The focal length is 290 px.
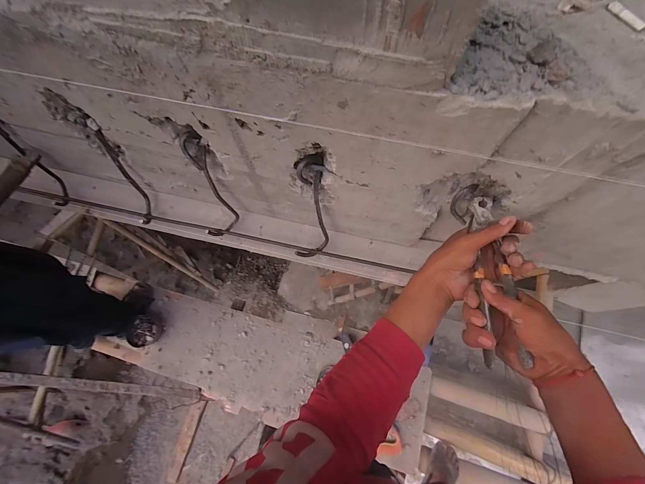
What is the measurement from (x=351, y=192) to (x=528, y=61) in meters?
0.25

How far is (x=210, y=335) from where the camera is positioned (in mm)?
1294

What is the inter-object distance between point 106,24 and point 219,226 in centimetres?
41.1

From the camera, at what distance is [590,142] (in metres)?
0.27

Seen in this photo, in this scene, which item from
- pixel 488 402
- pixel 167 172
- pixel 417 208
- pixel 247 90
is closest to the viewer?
pixel 247 90

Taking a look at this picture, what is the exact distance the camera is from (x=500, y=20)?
0.27 metres

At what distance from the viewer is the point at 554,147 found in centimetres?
29.1

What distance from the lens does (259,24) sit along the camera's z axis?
23.0cm

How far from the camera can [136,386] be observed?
1.12 m

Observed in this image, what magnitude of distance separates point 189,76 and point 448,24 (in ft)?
0.81

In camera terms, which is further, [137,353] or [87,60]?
[137,353]

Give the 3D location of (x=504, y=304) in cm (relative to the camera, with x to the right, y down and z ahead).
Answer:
(22.2, 7.6, 35.0)

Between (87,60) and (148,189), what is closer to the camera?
(87,60)

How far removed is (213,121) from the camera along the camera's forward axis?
35.9 cm

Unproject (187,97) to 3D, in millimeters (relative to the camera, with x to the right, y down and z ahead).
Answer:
(-153, -165, 328)

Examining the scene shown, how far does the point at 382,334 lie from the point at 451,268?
0.12 m

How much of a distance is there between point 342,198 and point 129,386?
1195 mm

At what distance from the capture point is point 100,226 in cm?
223.3

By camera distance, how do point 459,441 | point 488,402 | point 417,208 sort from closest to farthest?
point 417,208 < point 459,441 < point 488,402

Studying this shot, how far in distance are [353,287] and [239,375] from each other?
1.57m

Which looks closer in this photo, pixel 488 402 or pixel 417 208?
pixel 417 208

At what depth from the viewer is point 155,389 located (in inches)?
46.07

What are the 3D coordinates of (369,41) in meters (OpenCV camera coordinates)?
(0.036, -0.153, 0.219)
